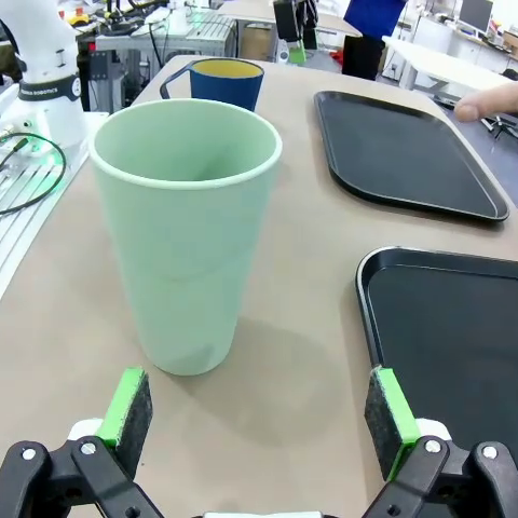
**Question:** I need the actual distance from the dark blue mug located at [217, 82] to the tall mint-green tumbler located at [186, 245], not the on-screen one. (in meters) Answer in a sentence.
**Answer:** The actual distance between the dark blue mug and the tall mint-green tumbler is close to 0.256 meters.

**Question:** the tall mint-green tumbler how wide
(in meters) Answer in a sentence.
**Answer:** The real-world width of the tall mint-green tumbler is close to 0.073 meters.

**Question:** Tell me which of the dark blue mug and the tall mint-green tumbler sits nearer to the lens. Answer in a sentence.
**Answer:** Checking the dark blue mug against the tall mint-green tumbler, the one with less depth is the tall mint-green tumbler.

